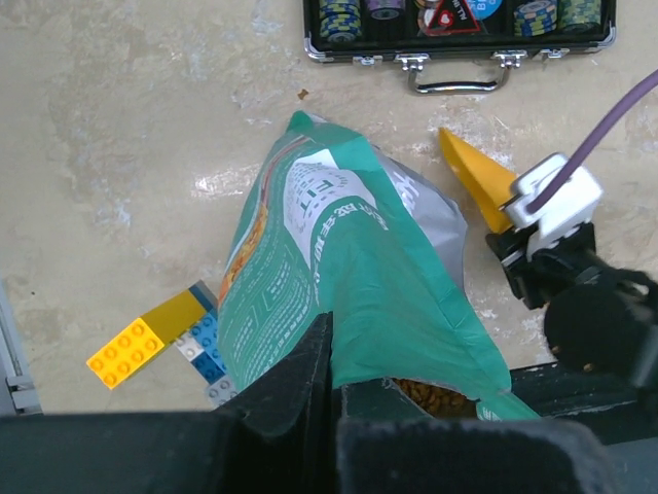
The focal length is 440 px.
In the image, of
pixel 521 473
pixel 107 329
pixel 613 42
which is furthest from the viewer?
pixel 107 329

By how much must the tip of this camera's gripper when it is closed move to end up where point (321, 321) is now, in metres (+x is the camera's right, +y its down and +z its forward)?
(-0.005, -0.003, -0.015)

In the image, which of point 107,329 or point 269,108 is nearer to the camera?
point 269,108

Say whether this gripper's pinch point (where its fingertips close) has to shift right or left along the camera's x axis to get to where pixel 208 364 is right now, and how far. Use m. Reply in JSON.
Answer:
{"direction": "left", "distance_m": 0.134}

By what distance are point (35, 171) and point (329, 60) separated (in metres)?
0.34

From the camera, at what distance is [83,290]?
51.2 centimetres

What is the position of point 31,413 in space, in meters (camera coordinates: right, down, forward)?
(-0.359, 0.201, 0.554)

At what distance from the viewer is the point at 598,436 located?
0.50 m

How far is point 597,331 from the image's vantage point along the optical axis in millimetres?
249

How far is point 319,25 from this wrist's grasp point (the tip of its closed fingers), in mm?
362

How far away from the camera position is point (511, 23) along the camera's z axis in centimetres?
42.1

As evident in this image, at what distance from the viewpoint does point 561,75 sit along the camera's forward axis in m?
0.45

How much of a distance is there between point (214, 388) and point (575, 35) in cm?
51.0

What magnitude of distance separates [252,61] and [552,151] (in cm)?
33.2

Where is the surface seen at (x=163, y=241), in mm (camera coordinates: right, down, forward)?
(-180, -6, 498)

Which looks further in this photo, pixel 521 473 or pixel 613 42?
pixel 613 42

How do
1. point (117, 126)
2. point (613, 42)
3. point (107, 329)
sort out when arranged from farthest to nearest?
1. point (107, 329)
2. point (117, 126)
3. point (613, 42)

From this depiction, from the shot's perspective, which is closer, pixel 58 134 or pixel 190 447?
pixel 190 447

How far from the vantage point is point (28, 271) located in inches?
20.14

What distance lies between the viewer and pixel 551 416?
0.50 m

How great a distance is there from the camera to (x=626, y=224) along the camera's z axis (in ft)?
1.53

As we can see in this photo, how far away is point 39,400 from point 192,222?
284 mm

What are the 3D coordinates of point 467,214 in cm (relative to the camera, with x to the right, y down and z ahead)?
(15.1, -3.5, 47.3)

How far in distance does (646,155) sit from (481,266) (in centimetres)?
21.4

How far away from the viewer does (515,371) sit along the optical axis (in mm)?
498

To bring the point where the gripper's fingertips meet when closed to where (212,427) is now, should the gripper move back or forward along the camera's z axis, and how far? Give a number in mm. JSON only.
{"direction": "back", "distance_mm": 114}

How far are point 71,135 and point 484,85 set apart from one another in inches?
17.20
